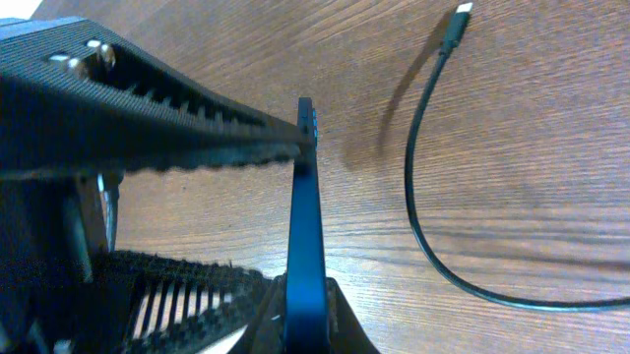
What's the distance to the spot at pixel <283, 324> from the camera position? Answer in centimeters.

About 6.5 centimeters from the camera.

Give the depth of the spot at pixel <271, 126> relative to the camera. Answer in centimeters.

It's roughly 9.7 centimeters from the lens.

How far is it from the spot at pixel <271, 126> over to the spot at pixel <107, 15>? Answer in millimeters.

Just about 447 millimeters.

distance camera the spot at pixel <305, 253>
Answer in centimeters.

Roughly 8.4 centimeters.

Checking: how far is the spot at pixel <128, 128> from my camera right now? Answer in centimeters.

Around 6.8 centimeters.

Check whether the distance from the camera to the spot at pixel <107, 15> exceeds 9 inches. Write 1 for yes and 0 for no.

1

